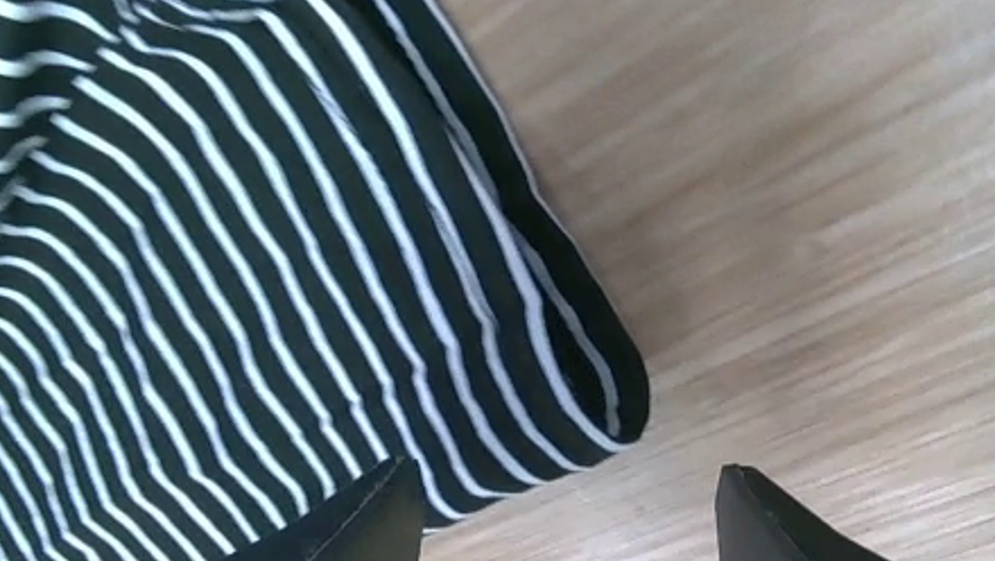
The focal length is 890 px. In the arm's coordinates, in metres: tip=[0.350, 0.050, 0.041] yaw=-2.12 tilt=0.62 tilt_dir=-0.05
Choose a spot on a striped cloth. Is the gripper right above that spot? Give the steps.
Striped cloth: at (206, 240)
Spot straight below the gripper: (602, 434)
Offset right in the picture ≈ -0.083 m
Offset up in the picture ≈ 0.032 m
Picture right, in the arm's axes = (cos(yaw), sin(yaw)) = (cos(-2.12), sin(-2.12)) = (-0.522, -0.853)
Picture up, in the arm's axes = (-sin(yaw), cos(yaw)) = (0.853, -0.522)
Move = offset right × picture right + offset up × picture up = -0.083 × (-0.522, -0.853) + 0.032 × (0.853, -0.522) = (0.071, 0.054) m
New position = tip + move = (0.350, 0.050) + (0.071, 0.054) = (0.421, 0.104) m
Distance to move = √(0.071² + 0.054²) = 0.089 m
Lined up (within 0.02 m)? 0.089 ≥ 0.02, so no
